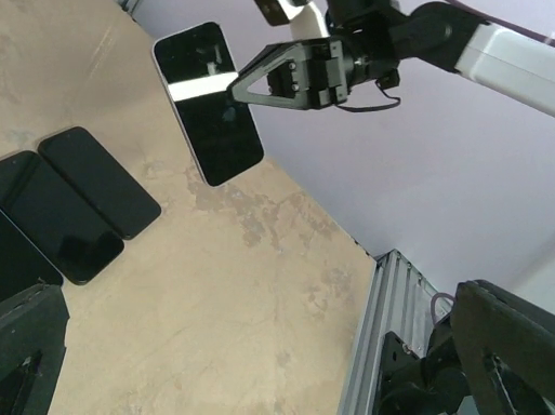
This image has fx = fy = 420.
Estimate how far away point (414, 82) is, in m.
0.715
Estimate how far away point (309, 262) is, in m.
0.640
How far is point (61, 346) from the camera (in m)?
0.094
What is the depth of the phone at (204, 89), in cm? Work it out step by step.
Actual size ~ 14.1 cm
Endpoints: (183, 32), (236, 174)
Apparent size = sqrt((236 - 183)**2 + (174 - 32)**2) = 152 px
Depth = focal length * actual size / apparent size = 420 * 14.1 / 152 = 39.0 cm
